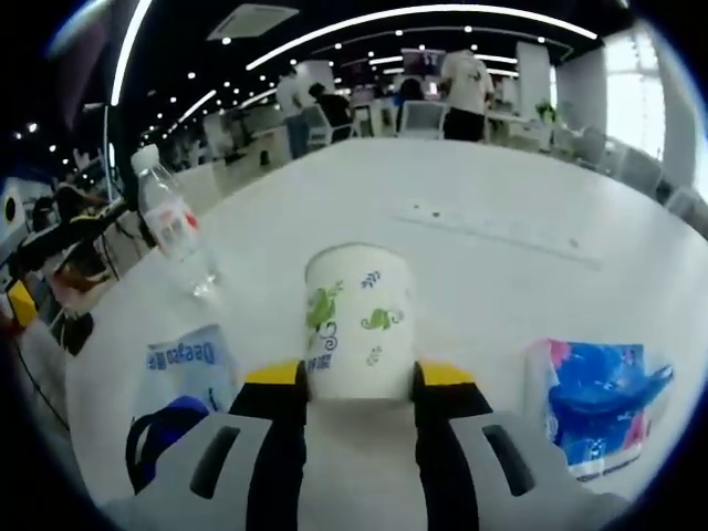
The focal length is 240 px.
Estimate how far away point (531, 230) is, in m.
0.236
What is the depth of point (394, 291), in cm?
11.5
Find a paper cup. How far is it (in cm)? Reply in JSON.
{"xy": [357, 322], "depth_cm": 10.0}
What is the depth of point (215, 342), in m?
0.150
